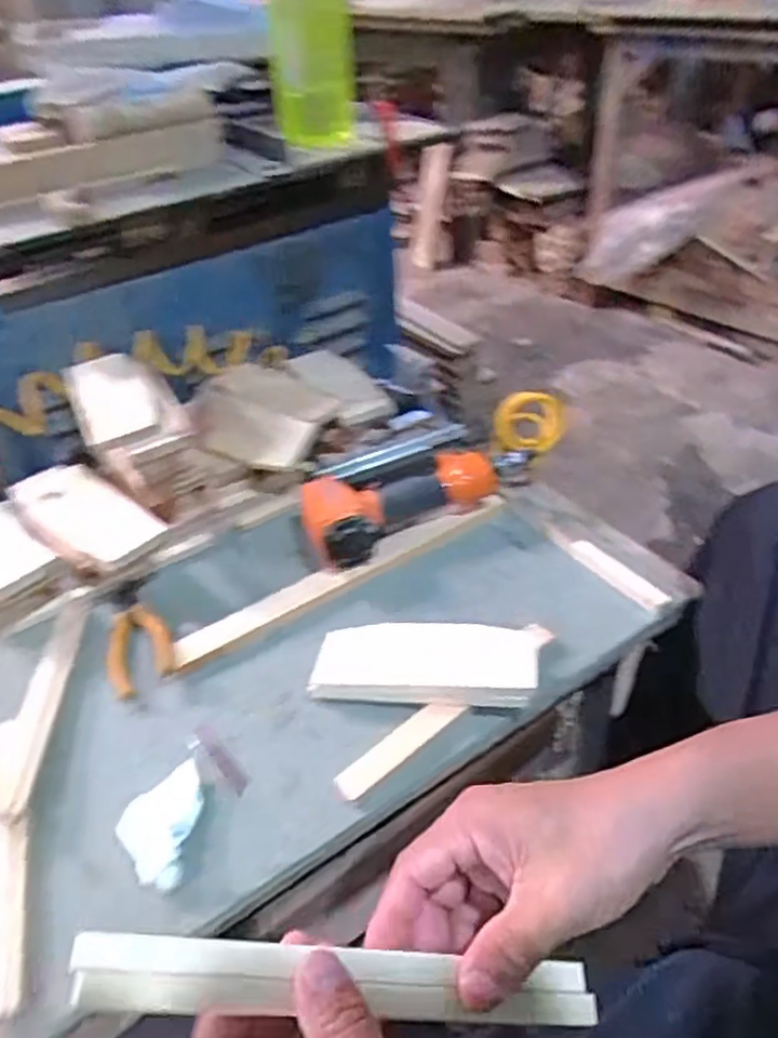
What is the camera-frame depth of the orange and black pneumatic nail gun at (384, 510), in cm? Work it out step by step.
Opposite edges: (301, 530), (498, 489)
Physical span across the line of sight ≈ 22.2 cm
Apparent span = √((498 − 301)² + (530 − 489)²) = 201 px
Focal length ≈ 720 px
Depth = focal length × physical span ÷ apparent span = 720 × 22.2 ÷ 201 = 79.5 cm
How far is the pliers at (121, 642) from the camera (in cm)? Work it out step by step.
Opposite edges: (132, 582), (132, 698)
Physical span across the line of sight ≈ 11.2 cm
Apparent span = 698 − 582 = 116 px
Depth = focal length × physical span ÷ apparent span = 720 × 11.2 ÷ 116 = 69.5 cm
